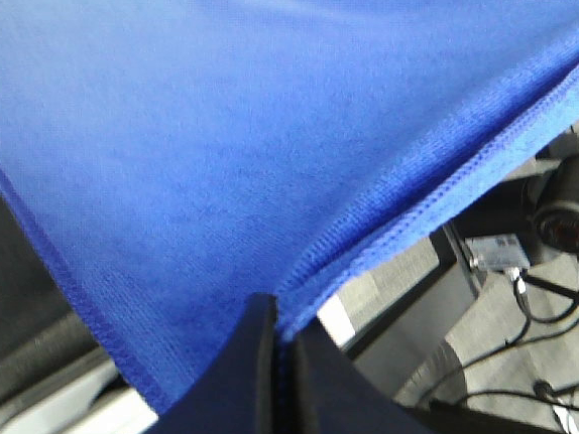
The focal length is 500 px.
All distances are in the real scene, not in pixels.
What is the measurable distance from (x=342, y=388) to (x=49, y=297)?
0.342m

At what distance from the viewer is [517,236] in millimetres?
555

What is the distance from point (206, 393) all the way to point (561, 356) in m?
2.754

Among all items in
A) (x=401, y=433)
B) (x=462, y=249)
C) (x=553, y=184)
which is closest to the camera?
(x=401, y=433)

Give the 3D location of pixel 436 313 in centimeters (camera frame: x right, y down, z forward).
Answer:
(16.8, 11.1, 58.3)

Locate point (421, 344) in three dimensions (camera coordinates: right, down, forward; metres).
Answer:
(0.146, 0.142, 0.566)

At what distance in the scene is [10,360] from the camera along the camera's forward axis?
1.170 ft

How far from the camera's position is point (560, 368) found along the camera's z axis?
7.929 feet

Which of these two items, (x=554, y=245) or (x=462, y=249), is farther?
(x=462, y=249)

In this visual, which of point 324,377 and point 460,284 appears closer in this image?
point 324,377

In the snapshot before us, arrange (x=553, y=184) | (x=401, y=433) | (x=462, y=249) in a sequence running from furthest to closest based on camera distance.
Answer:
(x=462, y=249) → (x=553, y=184) → (x=401, y=433)

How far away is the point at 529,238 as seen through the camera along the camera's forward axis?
1.795ft

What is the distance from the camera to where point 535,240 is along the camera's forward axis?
0.545m

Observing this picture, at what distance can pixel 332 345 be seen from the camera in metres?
0.093

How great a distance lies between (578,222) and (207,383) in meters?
0.484

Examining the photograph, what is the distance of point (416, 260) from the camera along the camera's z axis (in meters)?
0.582

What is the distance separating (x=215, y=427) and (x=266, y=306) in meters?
0.042

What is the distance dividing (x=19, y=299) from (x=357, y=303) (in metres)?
0.317

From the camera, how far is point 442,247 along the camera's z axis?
1.986 feet

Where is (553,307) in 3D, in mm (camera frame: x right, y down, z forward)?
(1293, 444, 2527)

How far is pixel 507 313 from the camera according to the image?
205.9 cm

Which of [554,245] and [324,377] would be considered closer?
[324,377]
